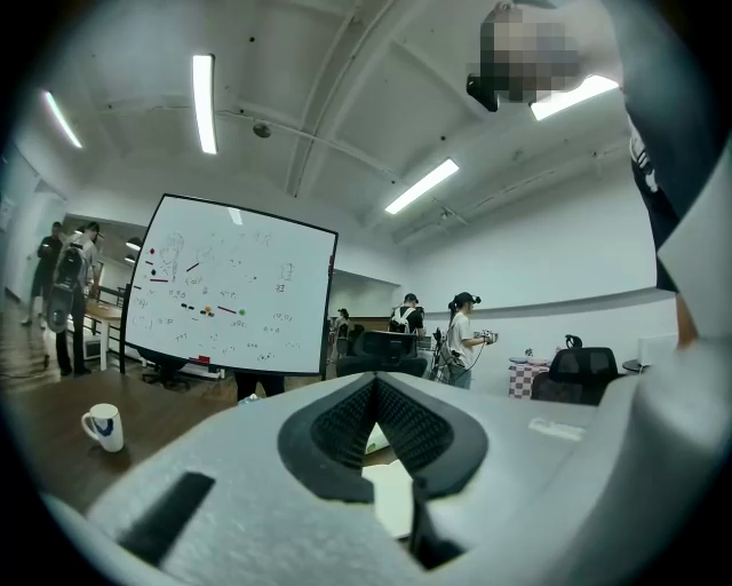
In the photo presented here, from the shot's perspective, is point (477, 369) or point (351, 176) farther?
point (351, 176)

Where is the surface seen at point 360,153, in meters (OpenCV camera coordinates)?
(-0.137, -1.941, 2.081)

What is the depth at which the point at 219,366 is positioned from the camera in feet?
2.183

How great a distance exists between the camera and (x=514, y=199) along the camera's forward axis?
2023 mm

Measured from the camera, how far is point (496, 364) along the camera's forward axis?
2117mm

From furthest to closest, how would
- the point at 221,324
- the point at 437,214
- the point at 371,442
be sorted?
the point at 437,214 > the point at 221,324 > the point at 371,442

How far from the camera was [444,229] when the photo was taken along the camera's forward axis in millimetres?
3101

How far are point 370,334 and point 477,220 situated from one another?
2.952 m

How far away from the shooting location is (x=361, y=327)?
155.10 inches

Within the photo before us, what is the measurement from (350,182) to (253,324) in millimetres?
2803

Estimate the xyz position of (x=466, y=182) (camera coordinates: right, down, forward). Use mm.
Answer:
(1457, -1647, 2189)

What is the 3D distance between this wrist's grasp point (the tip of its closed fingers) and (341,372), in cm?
80.9

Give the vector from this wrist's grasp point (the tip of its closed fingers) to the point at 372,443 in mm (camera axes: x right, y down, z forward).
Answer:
(-3, 374, 279)

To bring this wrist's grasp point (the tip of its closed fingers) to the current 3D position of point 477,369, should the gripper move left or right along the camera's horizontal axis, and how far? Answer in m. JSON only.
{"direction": "right", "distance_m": 1.693}

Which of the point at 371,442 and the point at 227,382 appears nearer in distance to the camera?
the point at 371,442

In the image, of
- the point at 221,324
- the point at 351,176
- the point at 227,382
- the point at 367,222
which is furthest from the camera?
the point at 367,222

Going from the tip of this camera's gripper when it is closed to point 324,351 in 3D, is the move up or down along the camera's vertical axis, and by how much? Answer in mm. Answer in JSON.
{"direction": "down", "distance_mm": 302}

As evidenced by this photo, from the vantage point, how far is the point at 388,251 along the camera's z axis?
3843 mm

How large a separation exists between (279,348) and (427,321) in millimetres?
3050

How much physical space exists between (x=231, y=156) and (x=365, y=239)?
2.985 m

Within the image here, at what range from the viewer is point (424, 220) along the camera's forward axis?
316.8 centimetres

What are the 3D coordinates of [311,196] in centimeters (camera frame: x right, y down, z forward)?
(-115.0, -184.5, 304.6)

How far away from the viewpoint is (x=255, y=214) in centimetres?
85.2

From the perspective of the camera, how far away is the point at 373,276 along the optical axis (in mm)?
3594

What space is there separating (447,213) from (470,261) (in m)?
0.896

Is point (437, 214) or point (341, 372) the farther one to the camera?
point (437, 214)

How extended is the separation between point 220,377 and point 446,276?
418.0 cm
